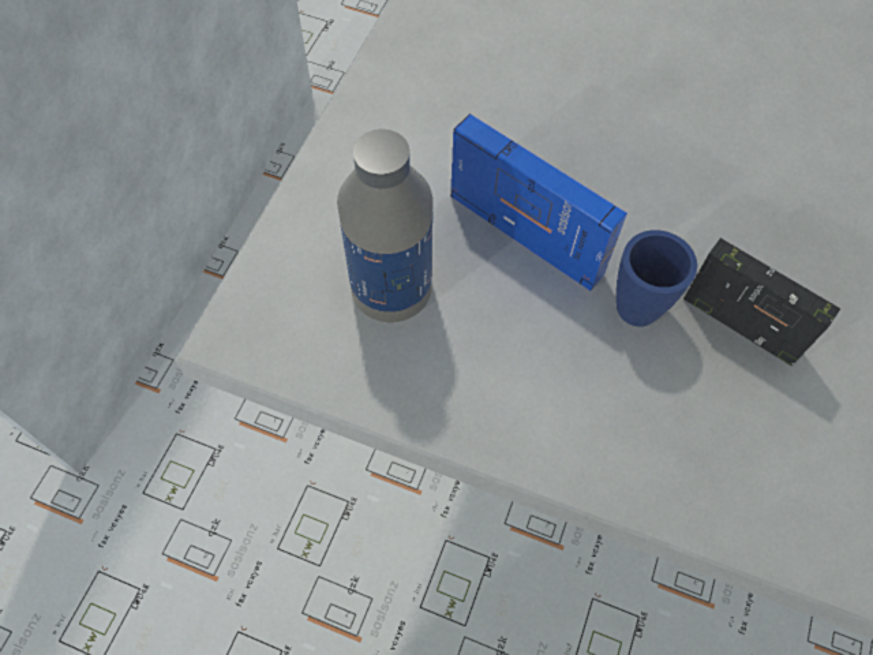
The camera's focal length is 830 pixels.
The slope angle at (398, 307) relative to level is 90 degrees.
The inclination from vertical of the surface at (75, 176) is 0 degrees.
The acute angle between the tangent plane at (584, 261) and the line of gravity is 0 degrees.
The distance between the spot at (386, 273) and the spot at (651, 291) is 159 millimetres.
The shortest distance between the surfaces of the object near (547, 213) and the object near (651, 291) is 9 millimetres.
